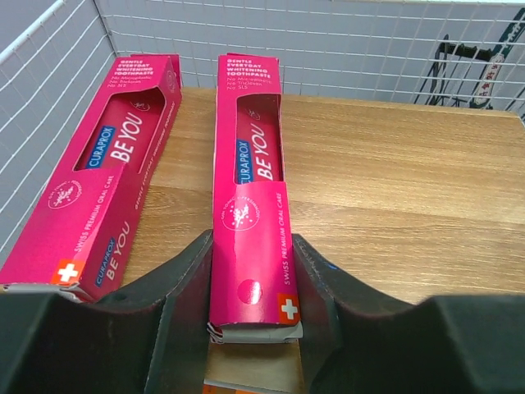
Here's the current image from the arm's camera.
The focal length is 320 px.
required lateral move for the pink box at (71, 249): Left.
